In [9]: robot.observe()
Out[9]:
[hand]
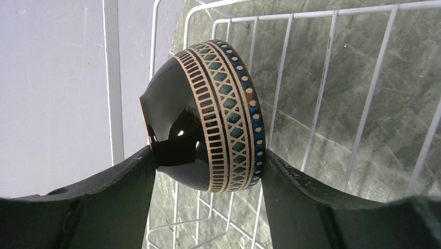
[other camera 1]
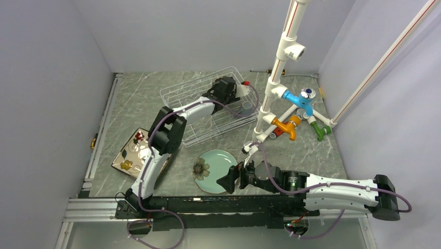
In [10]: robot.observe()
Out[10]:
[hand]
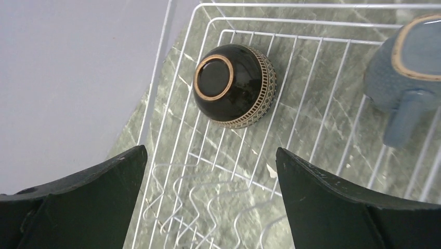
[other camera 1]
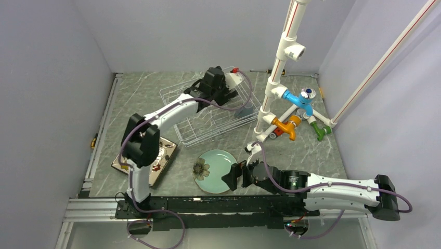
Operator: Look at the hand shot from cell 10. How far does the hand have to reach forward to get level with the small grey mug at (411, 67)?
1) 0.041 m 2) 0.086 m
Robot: 1
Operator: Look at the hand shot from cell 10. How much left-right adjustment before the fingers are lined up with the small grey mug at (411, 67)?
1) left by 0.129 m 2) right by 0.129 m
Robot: 2
